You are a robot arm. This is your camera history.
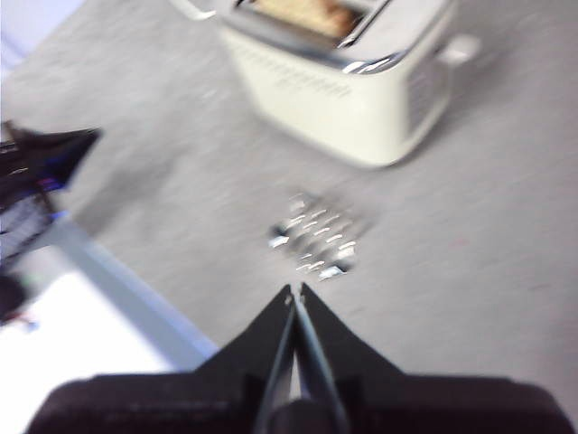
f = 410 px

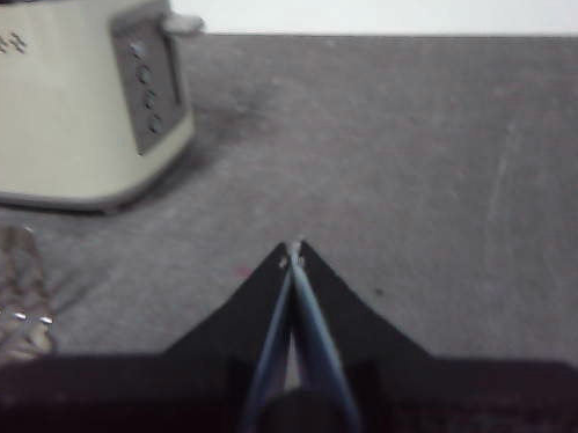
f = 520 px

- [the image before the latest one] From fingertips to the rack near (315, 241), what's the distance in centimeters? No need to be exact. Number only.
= 37
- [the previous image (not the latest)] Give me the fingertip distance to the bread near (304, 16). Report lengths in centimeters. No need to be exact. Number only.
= 35
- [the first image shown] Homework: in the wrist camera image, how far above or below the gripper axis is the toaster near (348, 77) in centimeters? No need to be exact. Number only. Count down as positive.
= -5
